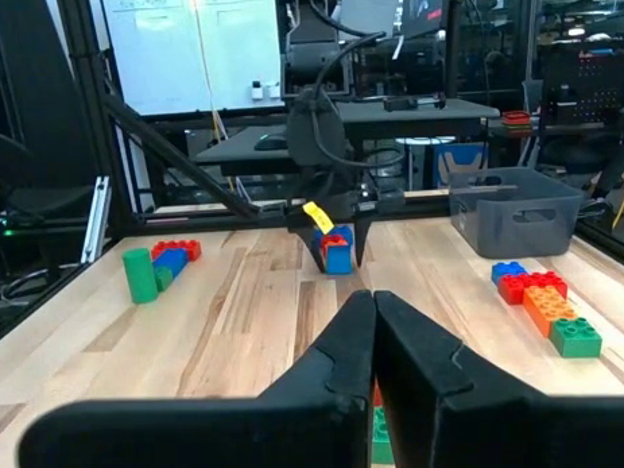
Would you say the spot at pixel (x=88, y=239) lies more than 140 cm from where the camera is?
Nope

